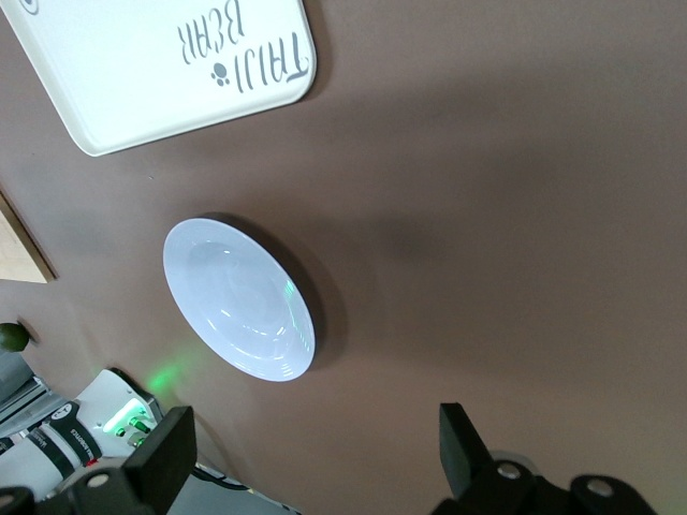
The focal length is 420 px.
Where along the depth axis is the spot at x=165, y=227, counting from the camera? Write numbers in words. Fifty-three centimetres.
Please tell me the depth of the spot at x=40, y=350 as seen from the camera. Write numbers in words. One hundred fourteen centimetres.
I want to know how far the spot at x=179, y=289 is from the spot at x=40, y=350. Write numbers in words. Ninety-two centimetres.
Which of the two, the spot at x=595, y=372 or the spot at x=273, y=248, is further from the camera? The spot at x=273, y=248.
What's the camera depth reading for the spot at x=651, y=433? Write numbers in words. Thirty-three centimetres.
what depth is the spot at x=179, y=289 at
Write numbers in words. Fifty-two centimetres.
